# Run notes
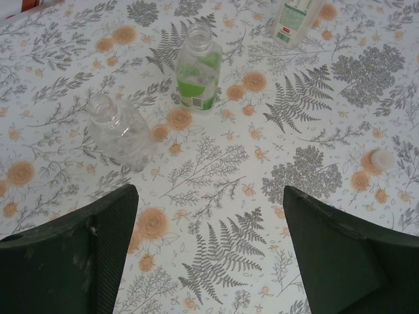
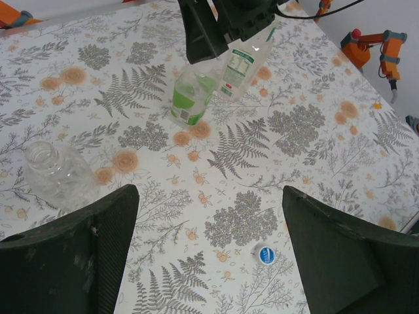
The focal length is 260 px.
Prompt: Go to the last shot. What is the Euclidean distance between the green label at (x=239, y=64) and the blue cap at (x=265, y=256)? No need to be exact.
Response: That's roughly 320 mm.

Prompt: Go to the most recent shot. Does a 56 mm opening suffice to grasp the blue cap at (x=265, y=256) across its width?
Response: yes

